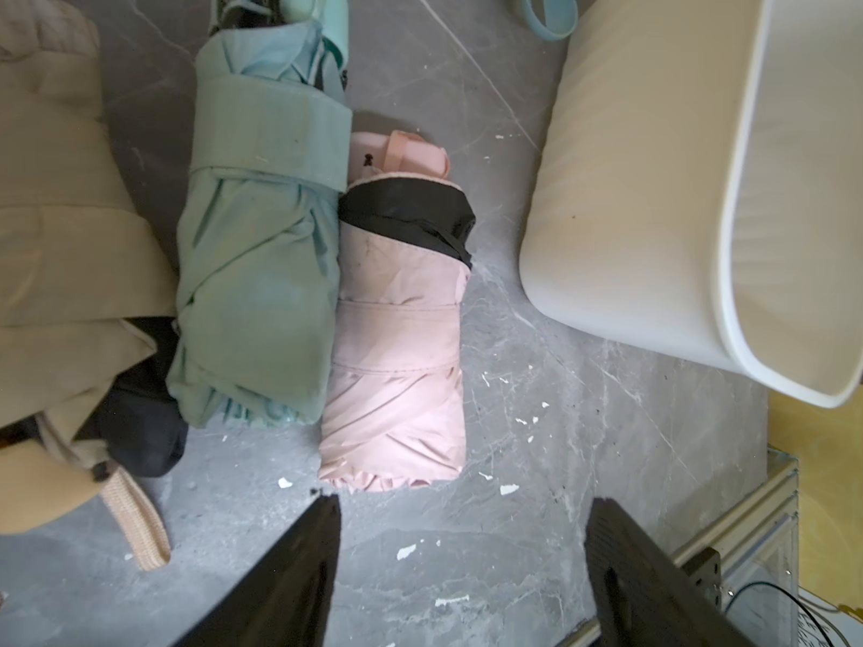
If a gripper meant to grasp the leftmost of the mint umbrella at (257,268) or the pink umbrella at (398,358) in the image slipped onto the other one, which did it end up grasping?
the pink umbrella
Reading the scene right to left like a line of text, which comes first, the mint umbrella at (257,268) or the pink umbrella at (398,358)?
the pink umbrella
